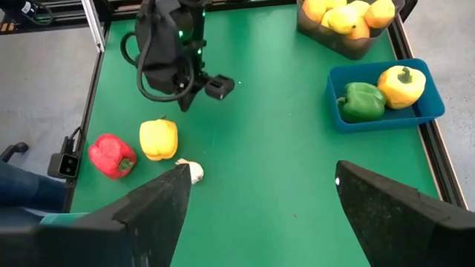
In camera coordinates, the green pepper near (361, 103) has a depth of 17 inches.
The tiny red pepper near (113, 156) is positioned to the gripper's left.
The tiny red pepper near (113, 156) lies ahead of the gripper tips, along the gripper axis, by 12 inches.
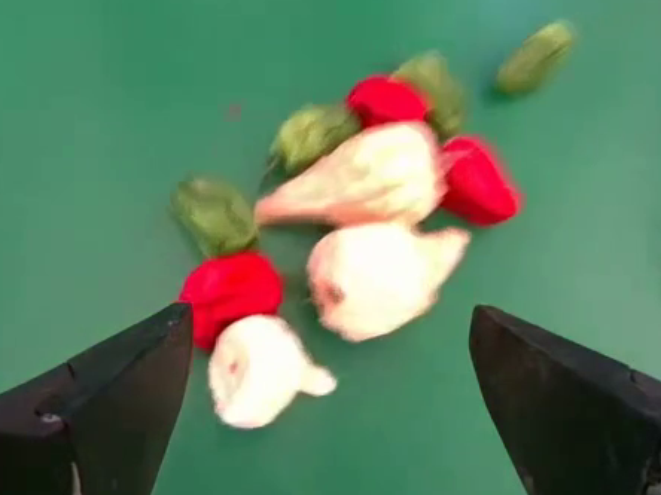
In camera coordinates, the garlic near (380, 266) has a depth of 6 inches.
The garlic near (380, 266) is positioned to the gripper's right.
